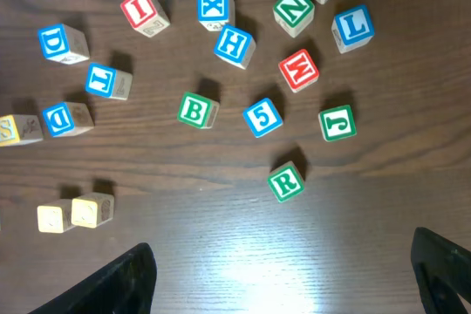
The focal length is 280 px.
**Question:** Work out how far the green-lettered cube at pixel [200, 107] is from the camera's viewpoint.
A. 14.7 centimetres
B. 55.9 centimetres
C. 28.6 centimetres
**Answer:** C.

**Question:** Give the horizontal offset in the image from the fingertips to the green block at pixel [285, 180].
**Answer:** Right 1.1 centimetres

**Question:** fingertips to the plain wooden cube at pixel [93, 205] under 37 centimetres?
A. Yes
B. No
**Answer:** A.

**Question:** Is the gripper lined up with the blue block at pixel [262, 116] to within 3.8 centimetres?
A. No
B. Yes
**Answer:** B.

**Question:** Would lining up on the green-lettered cube at pixel [200, 107] mean heading right?
A. Yes
B. No
**Answer:** B.

**Question:** How far forward is the blue block at pixel [262, 116], measured from the fingertips along where the gripper points?
A. 28.3 centimetres
B. 20.0 centimetres
**Answer:** B.

